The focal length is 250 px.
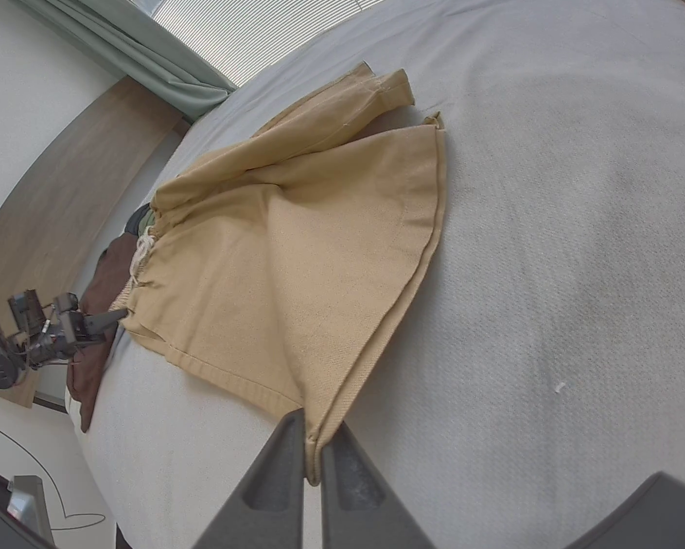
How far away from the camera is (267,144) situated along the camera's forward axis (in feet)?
0.598

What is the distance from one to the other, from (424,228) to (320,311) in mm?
69

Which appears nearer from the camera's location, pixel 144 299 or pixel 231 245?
pixel 231 245

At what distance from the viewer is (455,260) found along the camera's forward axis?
0.401 ft

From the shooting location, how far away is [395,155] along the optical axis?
0.146 meters

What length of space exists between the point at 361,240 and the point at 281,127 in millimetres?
114

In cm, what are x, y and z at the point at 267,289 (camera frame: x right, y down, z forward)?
(-5.1, 1.0, 16.8)

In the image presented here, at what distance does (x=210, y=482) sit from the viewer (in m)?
0.126

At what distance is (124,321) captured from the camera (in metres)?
0.291

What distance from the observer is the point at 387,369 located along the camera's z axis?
11.5 cm

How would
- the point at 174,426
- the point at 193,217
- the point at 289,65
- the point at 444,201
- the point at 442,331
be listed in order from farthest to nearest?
the point at 289,65 → the point at 193,217 → the point at 174,426 → the point at 444,201 → the point at 442,331

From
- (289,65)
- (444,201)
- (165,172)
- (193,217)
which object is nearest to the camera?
(444,201)

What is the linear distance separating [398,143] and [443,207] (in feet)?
0.160

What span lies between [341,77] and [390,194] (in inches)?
11.00

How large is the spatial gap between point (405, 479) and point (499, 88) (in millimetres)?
259

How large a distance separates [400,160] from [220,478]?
23.4cm

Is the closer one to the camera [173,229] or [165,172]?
[173,229]

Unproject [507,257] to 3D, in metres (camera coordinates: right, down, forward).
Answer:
(0.078, -0.008, 0.109)

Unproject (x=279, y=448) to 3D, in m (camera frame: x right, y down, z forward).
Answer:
(-0.017, 0.052, 0.064)

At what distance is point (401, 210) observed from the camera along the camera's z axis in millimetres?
140

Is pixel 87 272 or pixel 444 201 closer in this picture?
pixel 444 201

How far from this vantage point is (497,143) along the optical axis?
0.138 m

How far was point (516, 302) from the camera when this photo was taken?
3.90 inches
